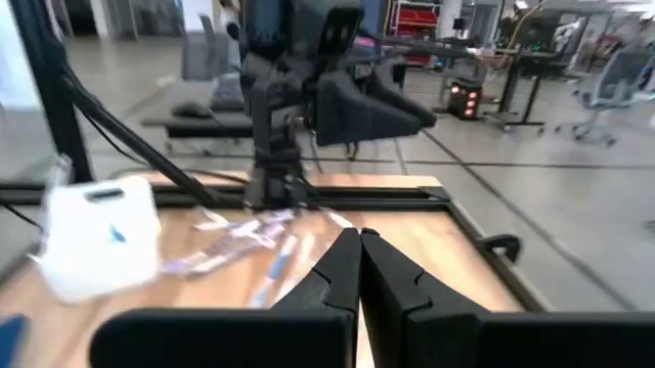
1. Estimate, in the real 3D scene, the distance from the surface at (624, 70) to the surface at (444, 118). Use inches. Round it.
about 79 inches
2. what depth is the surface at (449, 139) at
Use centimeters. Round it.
about 392 centimeters
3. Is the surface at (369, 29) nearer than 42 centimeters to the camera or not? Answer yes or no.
no
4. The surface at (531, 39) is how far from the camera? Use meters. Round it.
about 4.08 meters
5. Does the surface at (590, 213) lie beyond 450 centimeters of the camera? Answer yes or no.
no
